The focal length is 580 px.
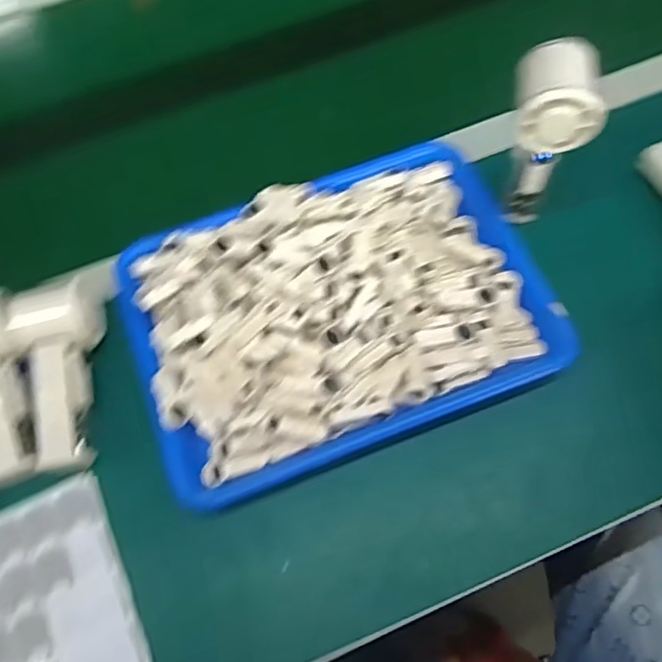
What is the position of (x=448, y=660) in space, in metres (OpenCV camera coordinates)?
(0.166, 0.464, 0.788)

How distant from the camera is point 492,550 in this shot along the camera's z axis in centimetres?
41.8

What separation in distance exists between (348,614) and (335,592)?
18 millimetres

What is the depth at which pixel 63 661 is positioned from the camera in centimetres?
40.5

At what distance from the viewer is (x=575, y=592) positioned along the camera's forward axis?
61.4 cm

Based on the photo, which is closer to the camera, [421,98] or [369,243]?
[369,243]

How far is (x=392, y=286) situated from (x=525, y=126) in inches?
6.10

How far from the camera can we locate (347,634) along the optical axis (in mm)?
408

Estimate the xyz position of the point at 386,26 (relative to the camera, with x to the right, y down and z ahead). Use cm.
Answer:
(6.5, -35.2, 69.9)

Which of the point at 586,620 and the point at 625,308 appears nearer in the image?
the point at 625,308

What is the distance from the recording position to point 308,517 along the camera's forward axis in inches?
17.32

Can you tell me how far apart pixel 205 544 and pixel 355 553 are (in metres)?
0.114

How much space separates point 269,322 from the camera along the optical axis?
47.1cm

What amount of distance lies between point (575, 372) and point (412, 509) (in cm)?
20.4

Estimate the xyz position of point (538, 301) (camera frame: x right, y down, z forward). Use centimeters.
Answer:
(17.4, -2.4, 48.5)

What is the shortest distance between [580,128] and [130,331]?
0.387 meters

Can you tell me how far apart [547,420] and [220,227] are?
335 millimetres

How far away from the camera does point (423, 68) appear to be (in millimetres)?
710

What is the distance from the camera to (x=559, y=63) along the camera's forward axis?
0.433m

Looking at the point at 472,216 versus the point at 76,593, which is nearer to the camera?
the point at 76,593

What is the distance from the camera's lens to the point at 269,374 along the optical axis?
476mm

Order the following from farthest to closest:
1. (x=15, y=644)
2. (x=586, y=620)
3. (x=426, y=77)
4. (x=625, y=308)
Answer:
(x=426, y=77) → (x=586, y=620) → (x=625, y=308) → (x=15, y=644)

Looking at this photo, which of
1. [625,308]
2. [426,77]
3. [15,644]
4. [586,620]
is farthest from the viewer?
[426,77]
